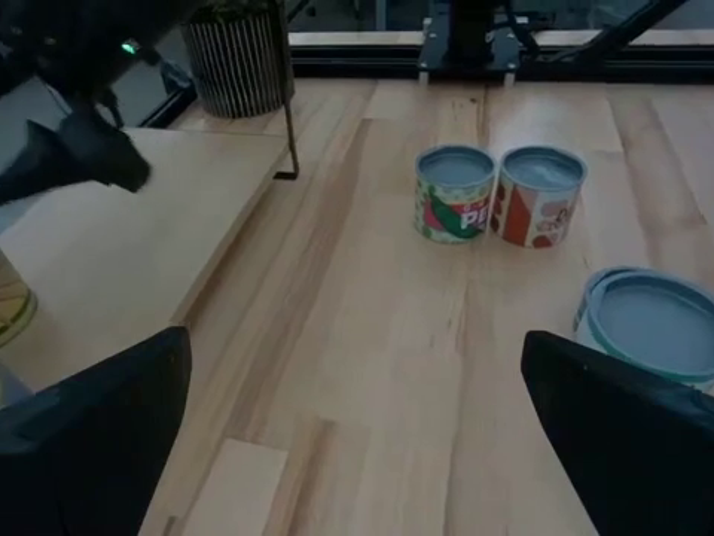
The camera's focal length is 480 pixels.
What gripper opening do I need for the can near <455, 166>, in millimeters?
58 millimeters

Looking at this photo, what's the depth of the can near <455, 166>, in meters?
0.396 meters

